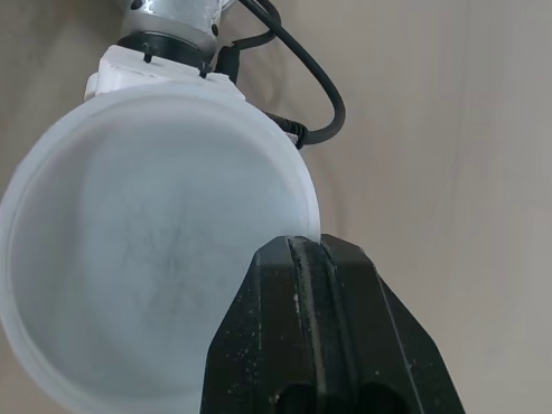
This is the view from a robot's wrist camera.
Which one is more distant from the lens: the point at [359, 374] or the lid at [131, 263]?
1. the lid at [131, 263]
2. the point at [359, 374]
Answer: 1
I want to know how far the point at [269, 83] is from the camera.
1. 61 millimetres
2. 264 millimetres
3. 126 millimetres
4. 29 millimetres
Answer: 2
The point at [359, 374] is how far from the point at [283, 309]?
1. 30 millimetres
2. 14 millimetres
Answer: 2
The point at [323, 323] and the point at [64, 256]: how much farther off is the second one?
1. 32 millimetres
2. 66 millimetres
3. 137 millimetres
4. 286 millimetres
Answer: 1
What is the depth value of the point at [280, 196]?
1. 66 millimetres
2. 103 millimetres
Answer: 2
which one is more distant the point at [106, 263] or the point at [283, 309]
1. the point at [283, 309]
2. the point at [106, 263]
Answer: 2
